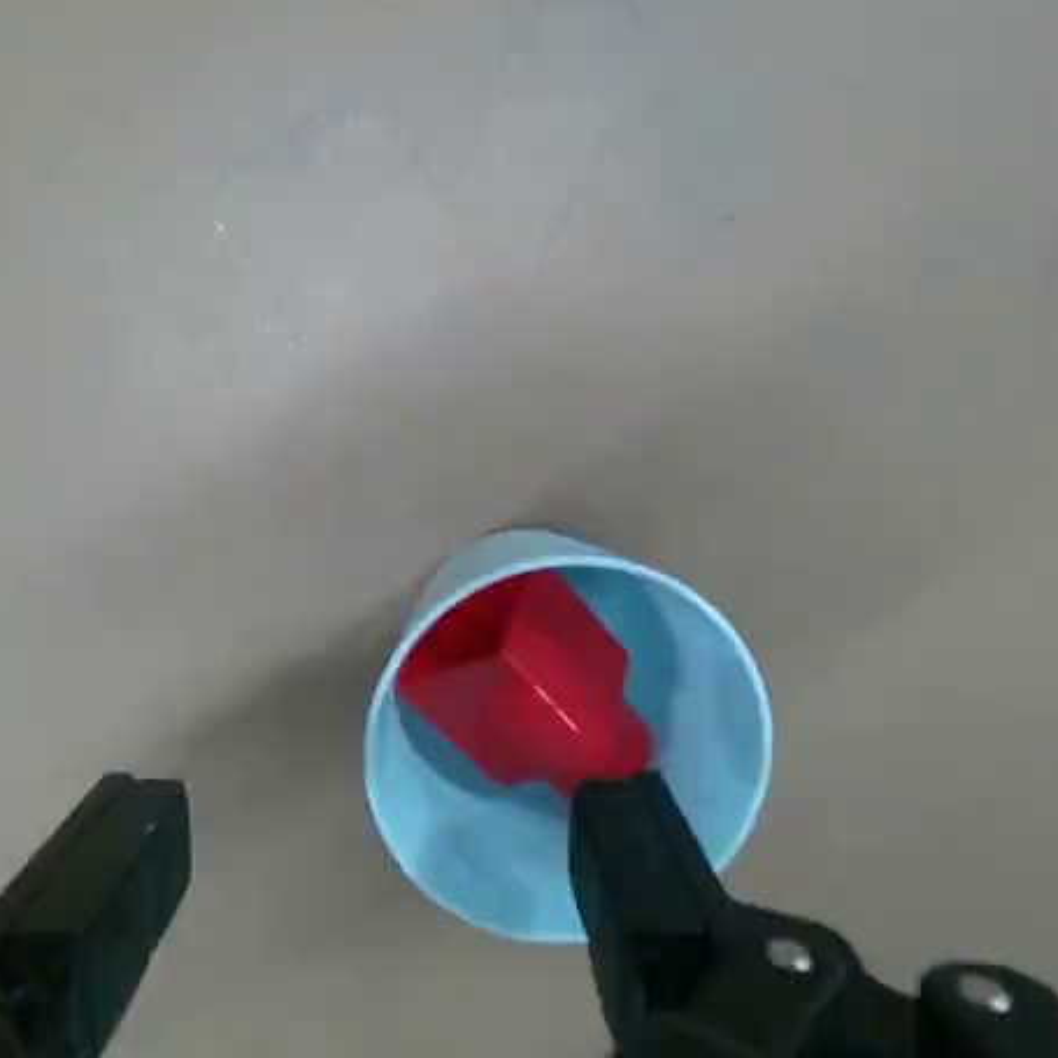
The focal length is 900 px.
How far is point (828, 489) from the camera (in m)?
0.24
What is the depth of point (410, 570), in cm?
24.3
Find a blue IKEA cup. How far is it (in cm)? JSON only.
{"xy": [475, 842], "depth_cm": 19.0}
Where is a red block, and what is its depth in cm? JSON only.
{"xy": [517, 673], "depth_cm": 17.3}
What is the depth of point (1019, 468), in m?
0.25
